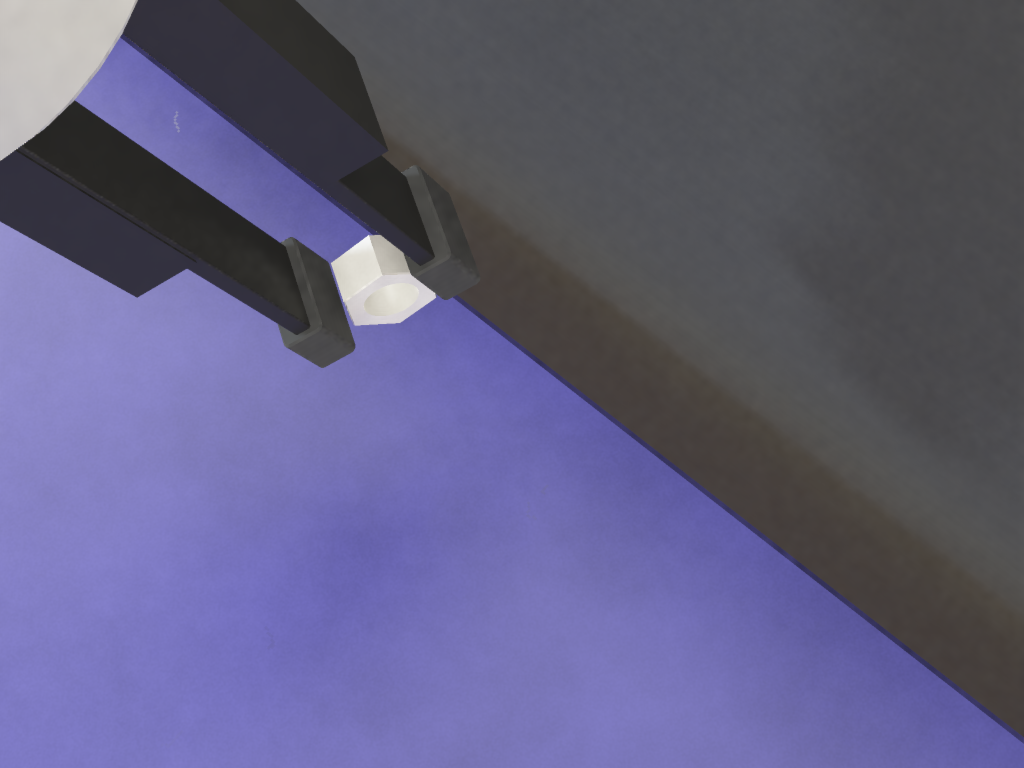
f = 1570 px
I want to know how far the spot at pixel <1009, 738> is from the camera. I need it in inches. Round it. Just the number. 15
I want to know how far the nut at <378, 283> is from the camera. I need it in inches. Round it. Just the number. 13
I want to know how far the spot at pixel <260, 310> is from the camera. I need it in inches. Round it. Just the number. 12
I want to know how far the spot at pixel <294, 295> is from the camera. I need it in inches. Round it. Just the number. 13
